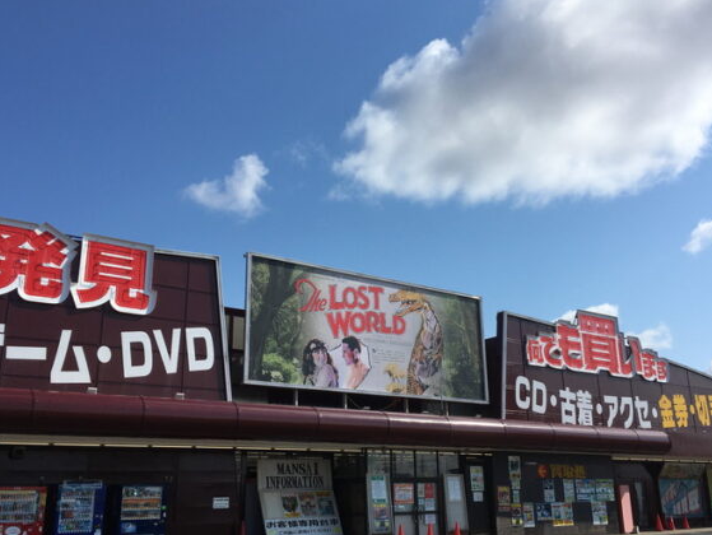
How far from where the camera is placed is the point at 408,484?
75.3 feet

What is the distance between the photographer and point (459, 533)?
75.3 ft

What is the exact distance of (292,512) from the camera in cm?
2176

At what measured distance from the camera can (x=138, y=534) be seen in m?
18.3

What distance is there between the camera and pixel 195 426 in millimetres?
17863

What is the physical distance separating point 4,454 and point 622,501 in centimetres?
2383

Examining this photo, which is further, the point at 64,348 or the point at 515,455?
the point at 515,455

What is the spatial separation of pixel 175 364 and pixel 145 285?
246cm

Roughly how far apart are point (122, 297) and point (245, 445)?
5.62 m

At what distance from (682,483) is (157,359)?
26.8 meters

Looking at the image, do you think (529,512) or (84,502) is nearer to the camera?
(84,502)

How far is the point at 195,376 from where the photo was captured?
20.1 m

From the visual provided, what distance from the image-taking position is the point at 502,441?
77.4 ft

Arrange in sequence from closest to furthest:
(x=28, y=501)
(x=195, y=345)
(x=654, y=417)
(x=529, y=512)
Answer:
1. (x=28, y=501)
2. (x=195, y=345)
3. (x=529, y=512)
4. (x=654, y=417)

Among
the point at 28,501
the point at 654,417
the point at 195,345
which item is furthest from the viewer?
the point at 654,417

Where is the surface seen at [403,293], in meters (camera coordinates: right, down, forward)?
(1.76, 0.99, 25.39)

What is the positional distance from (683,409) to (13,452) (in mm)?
30833

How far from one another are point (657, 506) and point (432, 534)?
14925 mm

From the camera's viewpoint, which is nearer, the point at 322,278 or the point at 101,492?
the point at 101,492

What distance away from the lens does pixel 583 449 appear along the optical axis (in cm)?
2628

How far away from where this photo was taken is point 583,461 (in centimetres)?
2764

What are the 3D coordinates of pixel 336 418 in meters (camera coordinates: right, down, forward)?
(-0.57, 4.50, 20.21)

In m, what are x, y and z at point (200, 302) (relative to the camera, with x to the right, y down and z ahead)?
(-4.74, 1.08, 20.85)
